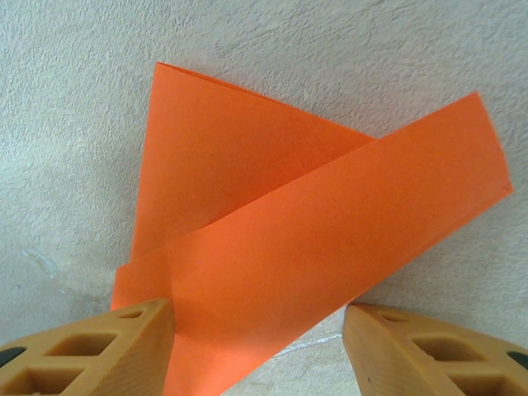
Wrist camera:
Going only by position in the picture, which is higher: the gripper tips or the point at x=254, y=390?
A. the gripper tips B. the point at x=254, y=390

A.

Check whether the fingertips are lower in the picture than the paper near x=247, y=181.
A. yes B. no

A.

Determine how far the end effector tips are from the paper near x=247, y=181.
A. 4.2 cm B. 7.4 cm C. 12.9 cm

A.

